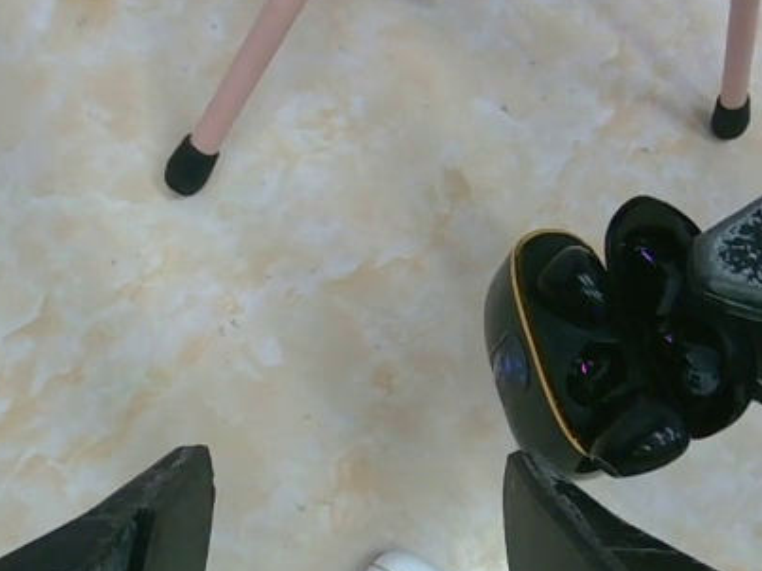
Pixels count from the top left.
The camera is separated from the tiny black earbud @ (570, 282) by 17.2 centimetres.
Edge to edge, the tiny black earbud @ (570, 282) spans 1.5 centimetres.
